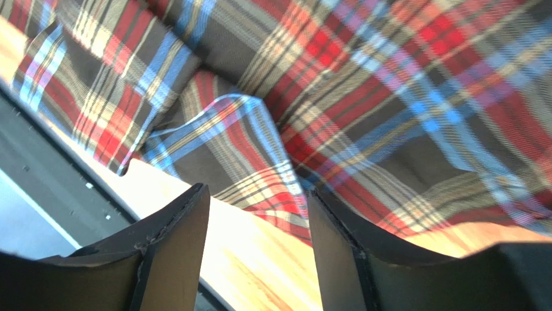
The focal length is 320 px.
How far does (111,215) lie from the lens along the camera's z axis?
1.207 feet

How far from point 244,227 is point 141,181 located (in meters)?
0.120

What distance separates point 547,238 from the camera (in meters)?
0.210

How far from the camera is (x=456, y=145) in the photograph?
202 mm

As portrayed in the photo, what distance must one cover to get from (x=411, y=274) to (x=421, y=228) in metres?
0.212

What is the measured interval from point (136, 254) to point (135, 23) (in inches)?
8.03

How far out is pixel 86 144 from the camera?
26.0 cm

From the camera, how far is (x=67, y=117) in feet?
0.847

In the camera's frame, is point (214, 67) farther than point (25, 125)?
No

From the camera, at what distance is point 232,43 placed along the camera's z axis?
22.3 centimetres

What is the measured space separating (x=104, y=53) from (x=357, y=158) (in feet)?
0.661

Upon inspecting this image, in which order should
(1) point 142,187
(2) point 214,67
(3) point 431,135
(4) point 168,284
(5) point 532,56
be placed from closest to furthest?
1. (4) point 168,284
2. (5) point 532,56
3. (3) point 431,135
4. (2) point 214,67
5. (1) point 142,187

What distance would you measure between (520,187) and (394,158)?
7.3 centimetres

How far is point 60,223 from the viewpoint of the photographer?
0.412 meters

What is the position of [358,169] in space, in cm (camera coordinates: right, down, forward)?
(6.0, 1.0, 23.5)

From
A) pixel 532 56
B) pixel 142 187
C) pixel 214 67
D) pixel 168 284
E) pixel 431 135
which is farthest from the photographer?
pixel 142 187

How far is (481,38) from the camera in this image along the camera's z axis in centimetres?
17.5

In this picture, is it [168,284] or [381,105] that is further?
[381,105]

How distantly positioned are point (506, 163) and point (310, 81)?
0.128m

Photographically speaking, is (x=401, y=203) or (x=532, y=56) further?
(x=401, y=203)

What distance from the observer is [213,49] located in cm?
23.0

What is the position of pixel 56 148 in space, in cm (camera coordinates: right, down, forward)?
(-25.1, -0.8, 35.0)

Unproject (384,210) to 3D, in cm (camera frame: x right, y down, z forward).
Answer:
(8.0, 4.1, 24.2)
